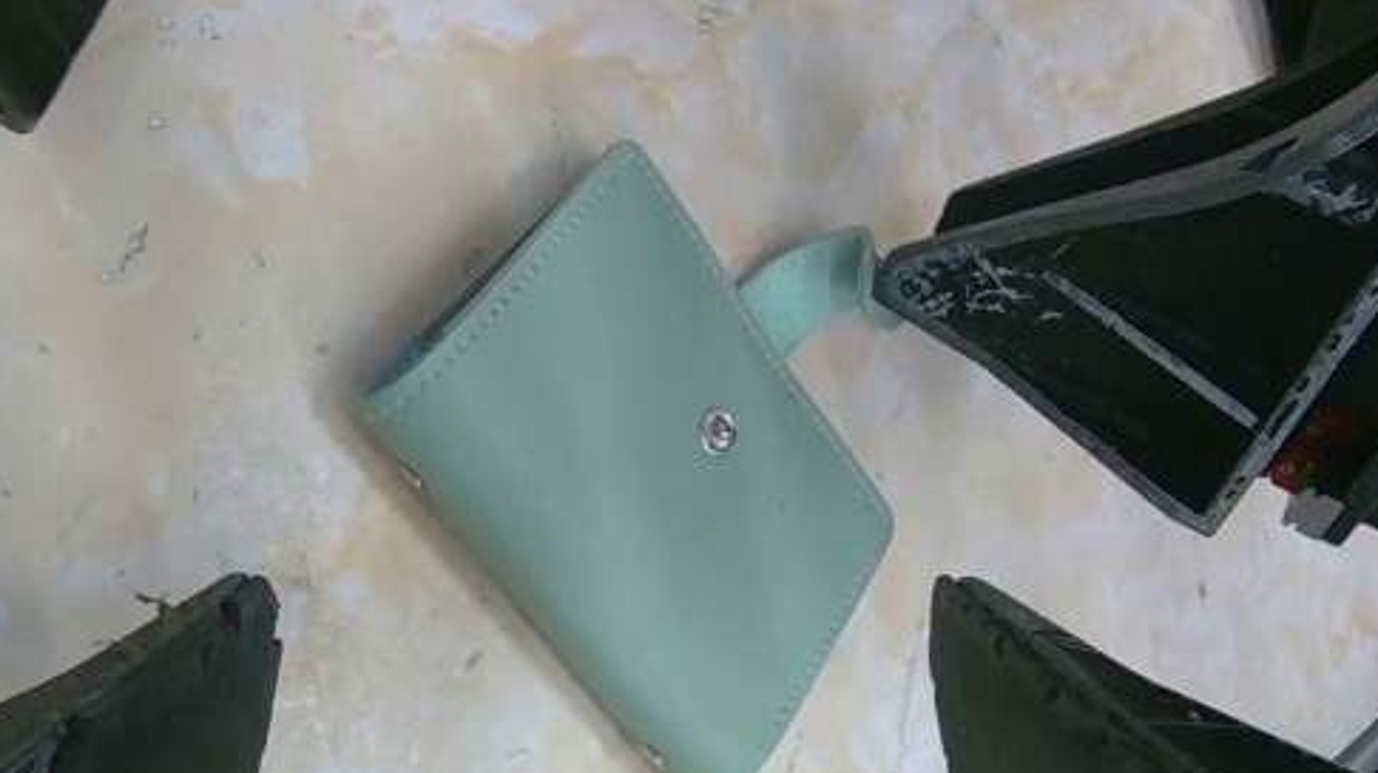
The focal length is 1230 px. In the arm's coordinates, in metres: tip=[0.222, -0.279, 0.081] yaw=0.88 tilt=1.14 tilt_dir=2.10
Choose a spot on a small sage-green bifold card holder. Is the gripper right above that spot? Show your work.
Small sage-green bifold card holder: at (600, 422)
Going straight down, the gripper lands at: (349, 617)
Gap right in the picture ≈ 0.038 m
Gap up in the picture ≈ 0.034 m
Picture right, in the arm's axes = (cos(yaw), sin(yaw)) = (cos(0.88), sin(0.88)) = (0.637, 0.771)
Picture up, in the arm's axes = (-sin(yaw), cos(yaw)) = (-0.771, 0.637)
Move = gap right × picture right + gap up × picture up = 0.038 × (0.637, 0.771) + 0.034 × (-0.771, 0.637) = (-0.002, 0.051) m
New position = tip + move = (0.222, -0.279) + (-0.002, 0.051) = (0.220, -0.228) m
Length of the move = √((-0.002)² + 0.051²) = 0.051 m
Lined up (within 0.02 m)? 0.051 ≥ 0.02, so no
